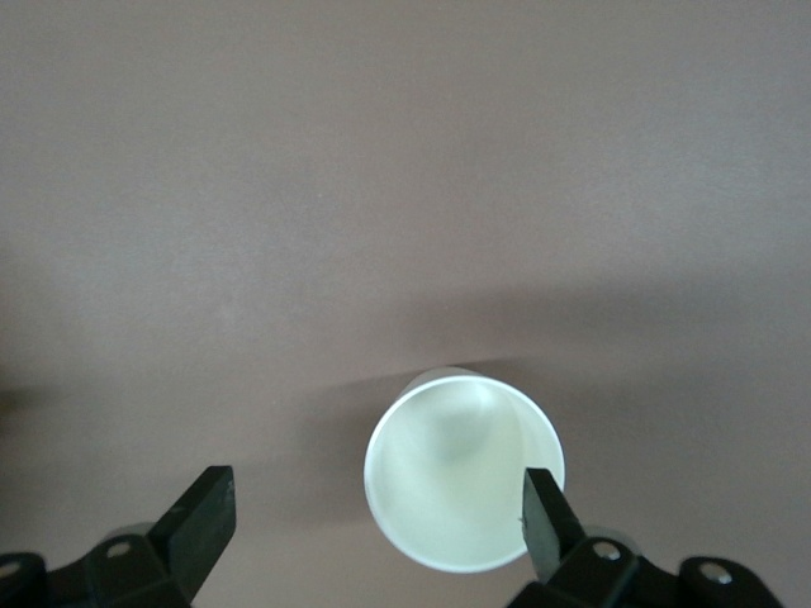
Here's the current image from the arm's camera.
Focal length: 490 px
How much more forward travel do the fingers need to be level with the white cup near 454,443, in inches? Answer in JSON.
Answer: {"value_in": 4.0}
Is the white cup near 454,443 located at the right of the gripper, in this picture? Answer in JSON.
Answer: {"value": true}
